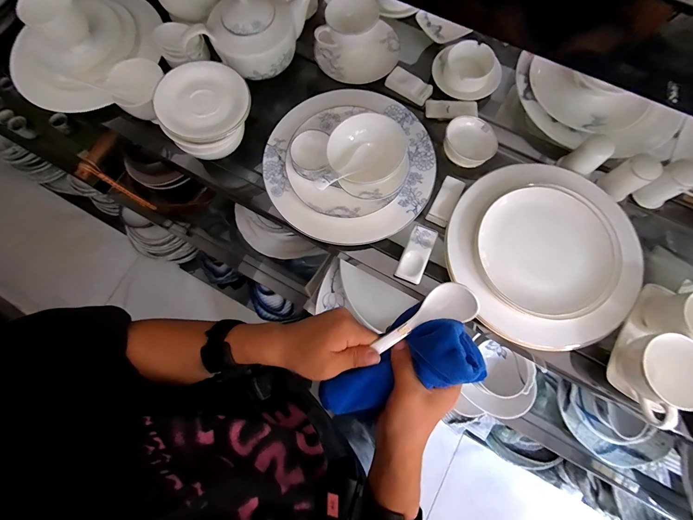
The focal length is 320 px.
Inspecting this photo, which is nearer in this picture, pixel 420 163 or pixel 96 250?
pixel 420 163

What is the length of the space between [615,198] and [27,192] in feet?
6.499

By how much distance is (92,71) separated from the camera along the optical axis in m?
0.543

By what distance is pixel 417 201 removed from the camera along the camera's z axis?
481mm

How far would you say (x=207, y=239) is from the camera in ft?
3.558

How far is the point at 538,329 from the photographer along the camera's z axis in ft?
1.385

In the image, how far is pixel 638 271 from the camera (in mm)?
427

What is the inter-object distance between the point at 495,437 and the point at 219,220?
1.202 metres

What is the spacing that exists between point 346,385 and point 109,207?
54.02 inches

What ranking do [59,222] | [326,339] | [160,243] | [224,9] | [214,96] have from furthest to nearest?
[59,222], [160,243], [224,9], [214,96], [326,339]

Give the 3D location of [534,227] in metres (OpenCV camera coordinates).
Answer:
(0.261, -0.045, 0.447)

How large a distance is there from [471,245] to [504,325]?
116mm

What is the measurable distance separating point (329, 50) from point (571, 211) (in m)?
0.465

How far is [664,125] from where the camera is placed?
0.499 meters

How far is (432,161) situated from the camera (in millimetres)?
497

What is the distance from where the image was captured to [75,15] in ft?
1.671

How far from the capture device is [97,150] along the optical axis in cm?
69.7

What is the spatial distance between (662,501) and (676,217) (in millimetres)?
655

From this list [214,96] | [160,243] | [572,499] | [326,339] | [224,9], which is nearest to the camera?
[326,339]

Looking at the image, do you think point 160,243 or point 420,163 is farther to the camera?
point 160,243

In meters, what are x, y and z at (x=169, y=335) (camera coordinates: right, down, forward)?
(-0.198, 0.084, 0.359)

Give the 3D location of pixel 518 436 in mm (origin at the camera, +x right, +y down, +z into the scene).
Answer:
(551, 566, 1031)

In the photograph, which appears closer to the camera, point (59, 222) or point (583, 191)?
point (583, 191)
